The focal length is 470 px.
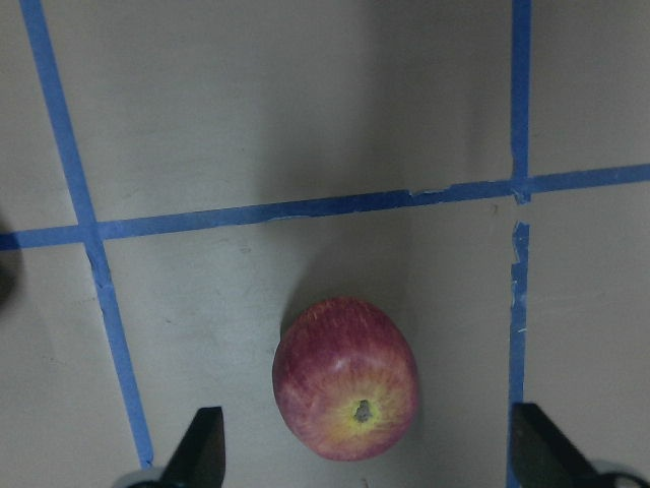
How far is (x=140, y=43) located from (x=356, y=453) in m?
0.23

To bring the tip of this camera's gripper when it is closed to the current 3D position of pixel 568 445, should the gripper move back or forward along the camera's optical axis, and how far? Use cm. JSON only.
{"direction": "back", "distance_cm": 4.2}

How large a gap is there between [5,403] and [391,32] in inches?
12.01

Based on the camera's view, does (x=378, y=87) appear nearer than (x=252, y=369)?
Yes

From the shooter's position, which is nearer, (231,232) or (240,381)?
(231,232)

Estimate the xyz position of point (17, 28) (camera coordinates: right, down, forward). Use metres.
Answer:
(-0.148, -0.103, 0.223)

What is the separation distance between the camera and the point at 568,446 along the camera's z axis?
0.12 m

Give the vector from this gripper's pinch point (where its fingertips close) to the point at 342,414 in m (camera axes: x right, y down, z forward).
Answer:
(-0.005, 0.023, 0.065)

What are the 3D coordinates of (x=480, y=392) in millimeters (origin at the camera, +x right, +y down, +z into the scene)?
(98, 94, 303)

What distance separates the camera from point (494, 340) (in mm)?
292

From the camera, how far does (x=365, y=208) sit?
26.1 cm

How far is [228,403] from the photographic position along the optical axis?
292 mm

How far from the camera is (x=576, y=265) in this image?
0.921ft

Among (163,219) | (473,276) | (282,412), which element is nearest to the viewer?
(282,412)

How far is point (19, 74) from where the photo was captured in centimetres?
22.9

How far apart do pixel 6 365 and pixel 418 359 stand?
0.24m

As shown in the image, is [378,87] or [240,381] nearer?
[378,87]

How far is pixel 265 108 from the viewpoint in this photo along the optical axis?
9.50 inches

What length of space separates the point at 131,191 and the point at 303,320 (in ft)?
0.37

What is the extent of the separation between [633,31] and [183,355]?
304mm

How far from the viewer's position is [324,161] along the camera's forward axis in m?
0.25

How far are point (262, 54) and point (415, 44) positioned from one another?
3.04 inches

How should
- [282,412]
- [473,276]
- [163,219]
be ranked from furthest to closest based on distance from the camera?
1. [473,276]
2. [163,219]
3. [282,412]

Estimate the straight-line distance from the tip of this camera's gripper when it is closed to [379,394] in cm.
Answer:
6.6

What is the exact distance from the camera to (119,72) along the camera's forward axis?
0.23 m

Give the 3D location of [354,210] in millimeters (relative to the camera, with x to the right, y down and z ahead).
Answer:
(15, -19, 261)

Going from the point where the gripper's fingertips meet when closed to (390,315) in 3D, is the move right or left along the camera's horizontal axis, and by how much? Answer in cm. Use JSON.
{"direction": "right", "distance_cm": 2.5}
